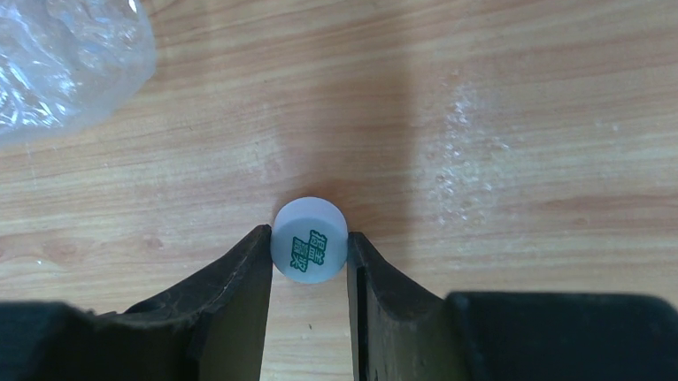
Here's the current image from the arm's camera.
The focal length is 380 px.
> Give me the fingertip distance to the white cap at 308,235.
Approximately 1.6 centimeters.
